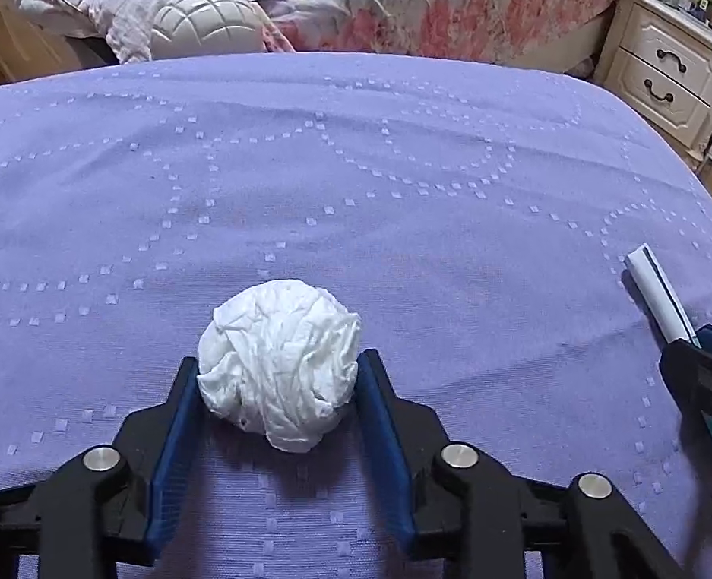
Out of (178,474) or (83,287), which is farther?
(83,287)

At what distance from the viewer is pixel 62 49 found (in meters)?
0.461

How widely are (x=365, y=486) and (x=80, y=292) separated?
4.30 inches

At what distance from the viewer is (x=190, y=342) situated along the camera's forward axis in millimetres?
133

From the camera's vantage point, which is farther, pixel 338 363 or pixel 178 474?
pixel 338 363

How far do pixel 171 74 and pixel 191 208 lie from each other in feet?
0.362

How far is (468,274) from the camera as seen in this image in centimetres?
16.6

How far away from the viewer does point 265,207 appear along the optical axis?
6.75 inches

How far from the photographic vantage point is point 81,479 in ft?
0.216

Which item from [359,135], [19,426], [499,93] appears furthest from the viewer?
[499,93]

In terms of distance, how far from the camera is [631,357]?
0.154m

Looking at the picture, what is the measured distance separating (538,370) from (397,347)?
4.9 centimetres

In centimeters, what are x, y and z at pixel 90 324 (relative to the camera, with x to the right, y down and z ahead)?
(-8.3, 1.2, 13.0)

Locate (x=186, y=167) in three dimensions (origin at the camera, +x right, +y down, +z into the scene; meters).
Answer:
(-0.070, -0.051, 0.180)

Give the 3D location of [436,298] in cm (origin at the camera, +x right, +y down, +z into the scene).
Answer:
(2.7, 0.3, 15.7)

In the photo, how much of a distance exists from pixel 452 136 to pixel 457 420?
5.58 inches

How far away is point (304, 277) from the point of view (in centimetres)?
15.4

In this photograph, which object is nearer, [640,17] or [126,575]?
[126,575]

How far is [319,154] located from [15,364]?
14.6cm

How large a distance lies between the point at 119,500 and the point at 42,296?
98 mm

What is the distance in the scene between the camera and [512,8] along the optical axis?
2.314 feet

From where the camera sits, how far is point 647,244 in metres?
0.193

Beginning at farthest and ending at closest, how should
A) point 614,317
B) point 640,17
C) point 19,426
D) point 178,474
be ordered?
point 640,17, point 614,317, point 19,426, point 178,474
